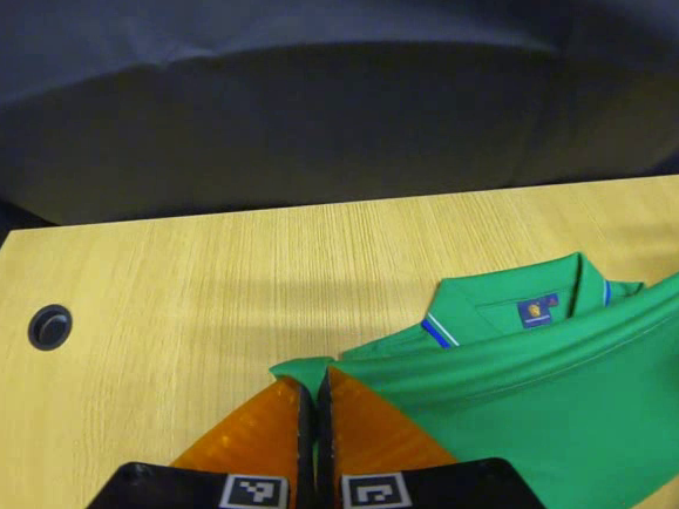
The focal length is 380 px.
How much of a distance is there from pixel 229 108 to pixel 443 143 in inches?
7.07

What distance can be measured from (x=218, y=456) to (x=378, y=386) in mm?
168

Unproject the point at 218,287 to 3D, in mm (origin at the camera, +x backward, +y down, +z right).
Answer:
(-308, 34, -103)

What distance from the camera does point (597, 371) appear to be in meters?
0.23

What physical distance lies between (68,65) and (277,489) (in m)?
0.30

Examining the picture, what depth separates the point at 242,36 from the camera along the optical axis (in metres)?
0.19

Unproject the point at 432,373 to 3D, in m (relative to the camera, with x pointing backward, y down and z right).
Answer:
(-0.242, 0.094, 0.064)

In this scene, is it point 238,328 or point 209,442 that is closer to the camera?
point 209,442

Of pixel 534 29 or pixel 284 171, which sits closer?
pixel 534 29

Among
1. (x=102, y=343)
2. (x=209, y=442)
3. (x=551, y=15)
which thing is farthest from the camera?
(x=102, y=343)

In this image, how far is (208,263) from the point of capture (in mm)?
324

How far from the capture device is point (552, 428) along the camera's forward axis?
0.21m

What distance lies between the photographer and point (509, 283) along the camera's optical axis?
298 mm

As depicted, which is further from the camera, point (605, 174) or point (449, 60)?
point (605, 174)

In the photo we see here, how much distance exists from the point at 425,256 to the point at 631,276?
0.738 feet

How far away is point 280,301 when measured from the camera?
30.1 cm

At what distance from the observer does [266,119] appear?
259 mm

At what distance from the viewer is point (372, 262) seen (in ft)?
1.06

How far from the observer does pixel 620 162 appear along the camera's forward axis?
0.34m

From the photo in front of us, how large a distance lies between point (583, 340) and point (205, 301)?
0.31 metres

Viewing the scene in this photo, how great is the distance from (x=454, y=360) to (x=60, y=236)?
16.97 inches

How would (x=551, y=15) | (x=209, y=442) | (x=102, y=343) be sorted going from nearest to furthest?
(x=209, y=442), (x=551, y=15), (x=102, y=343)

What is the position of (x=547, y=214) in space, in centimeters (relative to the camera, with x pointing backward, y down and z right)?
(-35.1, -4.3, 21.9)
